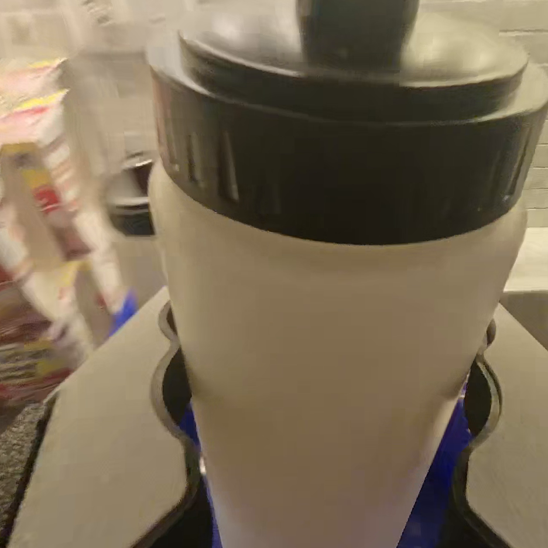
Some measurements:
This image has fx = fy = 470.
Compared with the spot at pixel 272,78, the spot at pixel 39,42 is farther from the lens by 450 mm.
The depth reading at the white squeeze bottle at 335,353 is 75 mm.
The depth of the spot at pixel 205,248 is 74 mm.
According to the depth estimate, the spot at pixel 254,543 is 130 mm from the camera.
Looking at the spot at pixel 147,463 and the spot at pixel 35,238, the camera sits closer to the spot at pixel 147,463.
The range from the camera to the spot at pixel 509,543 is 57 mm.
